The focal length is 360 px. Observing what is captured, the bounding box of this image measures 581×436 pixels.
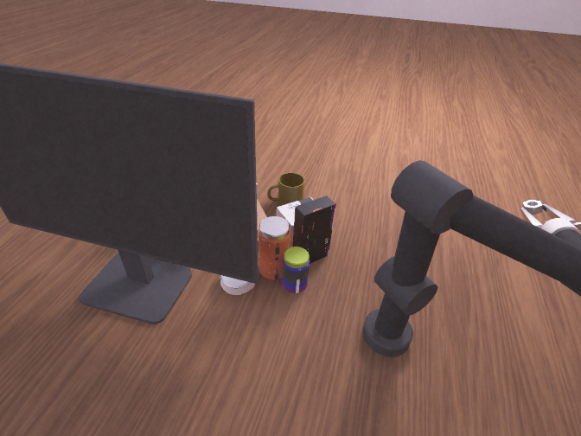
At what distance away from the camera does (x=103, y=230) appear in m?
0.763

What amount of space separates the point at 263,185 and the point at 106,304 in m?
0.599

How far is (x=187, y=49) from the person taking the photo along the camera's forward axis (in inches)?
92.93

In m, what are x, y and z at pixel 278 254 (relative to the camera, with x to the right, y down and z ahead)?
(-0.028, 0.086, 0.845)

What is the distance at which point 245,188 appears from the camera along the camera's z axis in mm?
588

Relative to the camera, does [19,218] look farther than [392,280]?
Yes

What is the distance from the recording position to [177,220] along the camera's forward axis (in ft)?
2.230

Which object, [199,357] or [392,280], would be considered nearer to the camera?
[392,280]

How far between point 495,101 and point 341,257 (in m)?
1.444

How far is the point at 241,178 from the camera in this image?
57.8 cm

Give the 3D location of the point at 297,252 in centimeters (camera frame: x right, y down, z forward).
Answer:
(1.6, 7.9, 83.8)

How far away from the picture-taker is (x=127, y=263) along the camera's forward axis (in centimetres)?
83.3

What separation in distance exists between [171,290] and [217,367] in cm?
22.6

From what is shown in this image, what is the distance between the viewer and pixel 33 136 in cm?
64.4

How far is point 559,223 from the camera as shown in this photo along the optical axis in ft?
2.238

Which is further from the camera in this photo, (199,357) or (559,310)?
(559,310)

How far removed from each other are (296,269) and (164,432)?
0.396m
